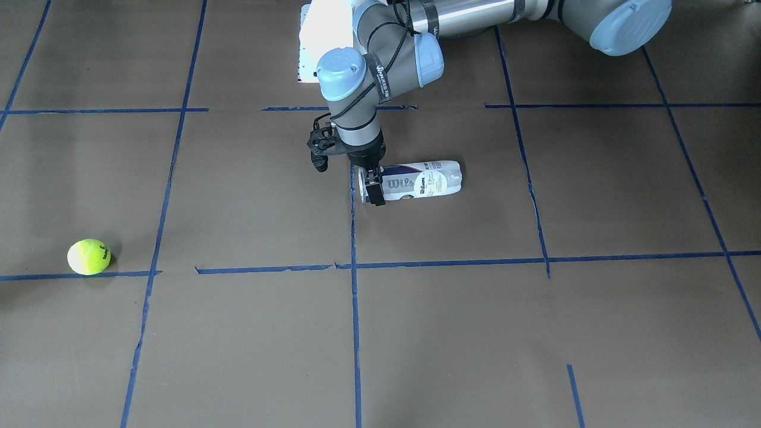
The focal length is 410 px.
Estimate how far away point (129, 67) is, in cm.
101.4
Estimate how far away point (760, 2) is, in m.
1.17
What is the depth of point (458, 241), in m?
0.87
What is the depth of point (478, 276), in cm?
83.9
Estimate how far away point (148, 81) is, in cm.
99.8
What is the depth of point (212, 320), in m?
0.78
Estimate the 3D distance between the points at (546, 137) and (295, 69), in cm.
64.1
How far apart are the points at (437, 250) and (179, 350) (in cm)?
52.9
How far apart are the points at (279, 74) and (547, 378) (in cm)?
90.2
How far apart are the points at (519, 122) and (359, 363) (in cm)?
67.6
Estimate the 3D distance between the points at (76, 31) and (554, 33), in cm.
126.7
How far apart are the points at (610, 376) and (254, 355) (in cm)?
66.2
